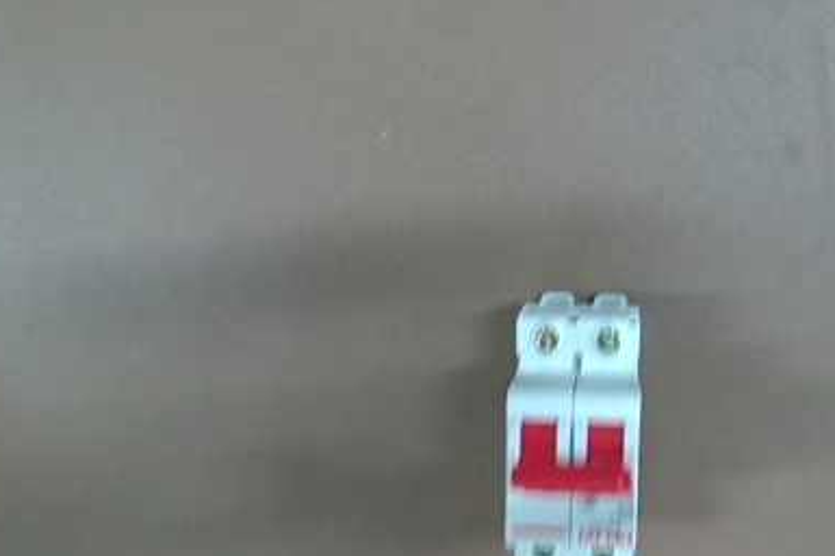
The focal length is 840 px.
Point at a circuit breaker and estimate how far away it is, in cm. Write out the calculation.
Position in the image: (575, 461)
Edges: (507, 431), (641, 436)
Size in pixels = sqrt((641 - 507)^2 + (436 - 431)^2) = 134 px
Actual size: about 3.6 cm
Depth = focal length * actual size / size in pixels = 840 * 3.6 / 134 = 22.6 cm
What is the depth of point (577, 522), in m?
0.228
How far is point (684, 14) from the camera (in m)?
0.265
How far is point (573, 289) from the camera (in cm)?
28.2
